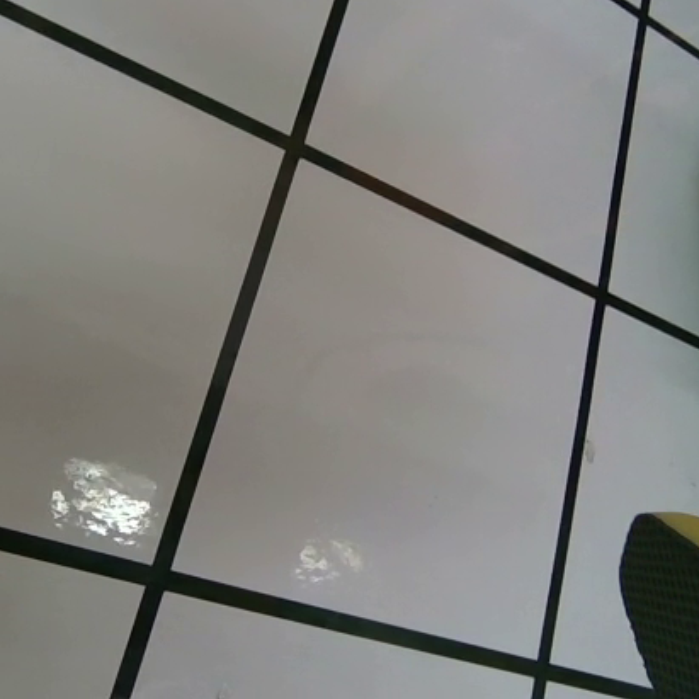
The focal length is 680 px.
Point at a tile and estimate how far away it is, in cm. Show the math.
Position in the image: (385, 471)
Edges: (354, 612), (453, 233)
Span in pixels = sqrt((453 - 354)^2 + (612 - 233)^2) = 392 px
Real span ≈ 9.4 cm
Distance = focal length * real span / span in pixels = 680 * 9.4 / 392 = 16.3 cm
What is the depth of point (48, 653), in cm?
12.3
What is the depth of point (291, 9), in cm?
16.8
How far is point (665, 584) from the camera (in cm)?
8.4
